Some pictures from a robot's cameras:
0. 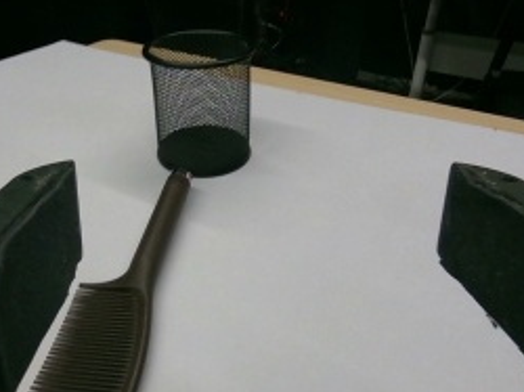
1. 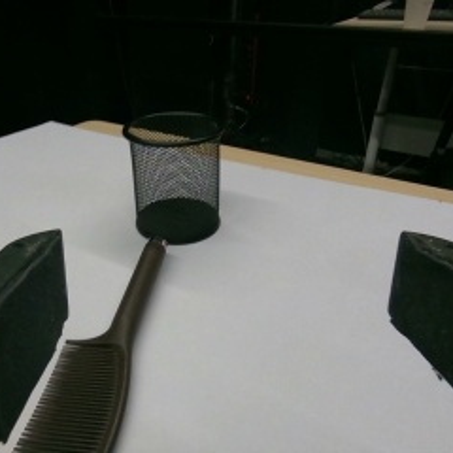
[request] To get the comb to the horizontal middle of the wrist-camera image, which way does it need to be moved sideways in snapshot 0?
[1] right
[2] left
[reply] [1] right
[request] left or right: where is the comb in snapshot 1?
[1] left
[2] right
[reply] [1] left
